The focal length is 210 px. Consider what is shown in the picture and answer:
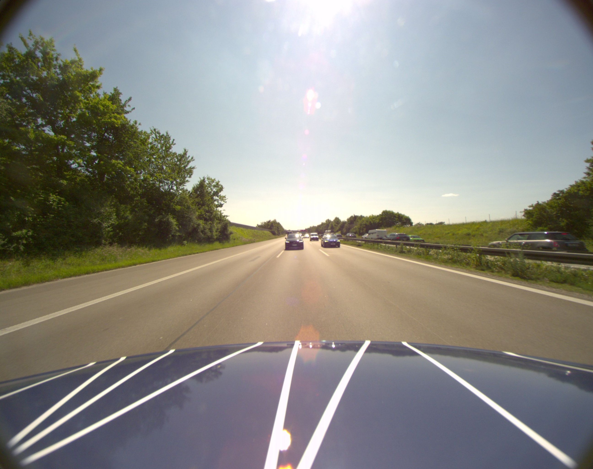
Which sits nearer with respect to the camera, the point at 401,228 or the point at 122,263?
the point at 122,263

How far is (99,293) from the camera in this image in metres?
6.65

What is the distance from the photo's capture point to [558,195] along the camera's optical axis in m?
24.7

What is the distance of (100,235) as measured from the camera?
1492 centimetres

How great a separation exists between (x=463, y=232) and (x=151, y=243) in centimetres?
4877

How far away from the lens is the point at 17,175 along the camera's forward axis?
34.2 ft

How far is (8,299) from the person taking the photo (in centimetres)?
630

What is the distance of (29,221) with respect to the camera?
1074cm

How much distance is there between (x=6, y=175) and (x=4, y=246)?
348 centimetres

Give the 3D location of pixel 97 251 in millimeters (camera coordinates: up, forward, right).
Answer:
(-982, 14294, -13719)

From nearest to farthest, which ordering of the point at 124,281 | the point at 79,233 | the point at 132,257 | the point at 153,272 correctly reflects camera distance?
1. the point at 124,281
2. the point at 153,272
3. the point at 79,233
4. the point at 132,257

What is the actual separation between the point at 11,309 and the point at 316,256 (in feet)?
43.3

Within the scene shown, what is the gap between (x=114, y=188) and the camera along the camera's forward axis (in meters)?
18.3

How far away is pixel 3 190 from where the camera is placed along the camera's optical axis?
996 cm

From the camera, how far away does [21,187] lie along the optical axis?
10807 mm

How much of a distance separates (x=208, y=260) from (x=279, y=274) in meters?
8.11

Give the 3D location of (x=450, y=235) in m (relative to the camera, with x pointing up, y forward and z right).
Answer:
(0.26, 41.26, 30.20)

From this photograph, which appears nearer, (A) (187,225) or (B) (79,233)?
(B) (79,233)

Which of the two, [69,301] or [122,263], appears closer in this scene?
[69,301]

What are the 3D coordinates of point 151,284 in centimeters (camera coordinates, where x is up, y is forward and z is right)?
(-176, 765, -537)

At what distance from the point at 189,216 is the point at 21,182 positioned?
15.5 m

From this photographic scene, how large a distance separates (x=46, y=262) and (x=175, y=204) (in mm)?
16266

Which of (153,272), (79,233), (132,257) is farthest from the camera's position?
(132,257)
